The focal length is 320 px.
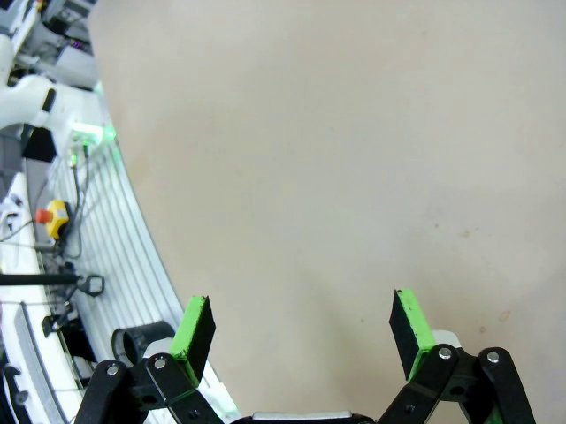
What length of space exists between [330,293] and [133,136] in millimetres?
358

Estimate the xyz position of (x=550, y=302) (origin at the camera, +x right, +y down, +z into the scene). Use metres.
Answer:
(0.222, 0.068, 0.194)

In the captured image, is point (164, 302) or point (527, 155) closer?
point (527, 155)

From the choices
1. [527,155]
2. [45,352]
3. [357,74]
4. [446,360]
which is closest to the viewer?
[446,360]

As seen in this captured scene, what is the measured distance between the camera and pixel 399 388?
0.247 m

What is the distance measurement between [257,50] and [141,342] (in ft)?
1.617

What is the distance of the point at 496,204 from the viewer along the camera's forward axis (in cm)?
22.4

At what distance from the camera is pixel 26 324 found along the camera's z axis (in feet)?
2.228

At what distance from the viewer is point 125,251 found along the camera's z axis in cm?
63.4

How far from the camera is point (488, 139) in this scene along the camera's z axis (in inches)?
9.05

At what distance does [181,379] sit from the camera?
86 millimetres

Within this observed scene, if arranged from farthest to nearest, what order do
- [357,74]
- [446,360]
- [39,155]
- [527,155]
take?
1. [39,155]
2. [357,74]
3. [527,155]
4. [446,360]

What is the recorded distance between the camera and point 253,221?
32.6cm

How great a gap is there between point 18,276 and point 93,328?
0.316 meters

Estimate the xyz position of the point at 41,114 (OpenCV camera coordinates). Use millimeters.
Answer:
(-532, -233, 535)

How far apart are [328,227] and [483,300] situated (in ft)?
0.500

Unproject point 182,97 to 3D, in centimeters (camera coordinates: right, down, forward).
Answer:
(-13.4, -16.3, 39.2)

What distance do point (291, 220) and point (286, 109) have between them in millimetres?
115

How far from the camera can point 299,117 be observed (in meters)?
0.312

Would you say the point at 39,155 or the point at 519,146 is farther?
the point at 39,155

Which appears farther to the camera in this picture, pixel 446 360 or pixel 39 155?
pixel 39 155

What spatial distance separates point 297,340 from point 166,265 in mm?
188

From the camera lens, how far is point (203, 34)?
38.9 cm
